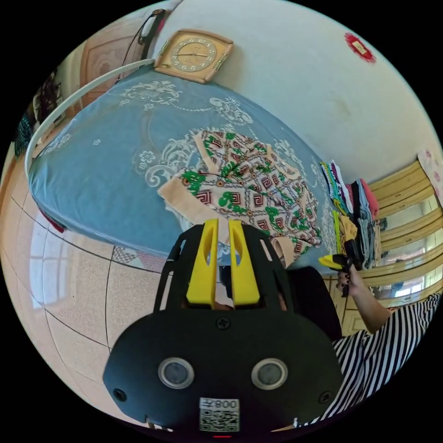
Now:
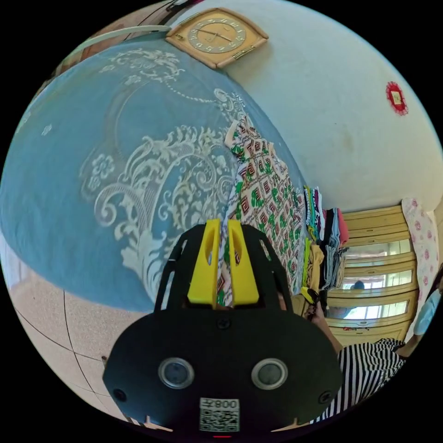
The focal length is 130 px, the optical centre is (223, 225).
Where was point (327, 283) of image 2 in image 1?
[366, 257]
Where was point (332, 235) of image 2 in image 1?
[362, 207]
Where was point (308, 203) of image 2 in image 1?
[327, 177]
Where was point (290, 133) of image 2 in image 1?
[289, 116]
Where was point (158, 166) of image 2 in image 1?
[183, 153]
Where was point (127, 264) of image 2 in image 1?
[167, 209]
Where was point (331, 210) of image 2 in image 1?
[355, 183]
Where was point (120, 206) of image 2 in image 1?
[162, 176]
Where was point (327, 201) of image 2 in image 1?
[348, 173]
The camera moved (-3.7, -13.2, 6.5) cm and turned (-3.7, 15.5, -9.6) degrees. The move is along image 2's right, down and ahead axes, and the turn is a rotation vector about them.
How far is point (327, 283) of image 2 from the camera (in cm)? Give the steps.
In image 1: (366, 257)
Lens distortion: too large to triangulate
Depth ≈ 84.4 cm
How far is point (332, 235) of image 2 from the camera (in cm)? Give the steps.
In image 1: (362, 207)
Lens distortion: too large to triangulate
Depth ≈ 100.8 cm
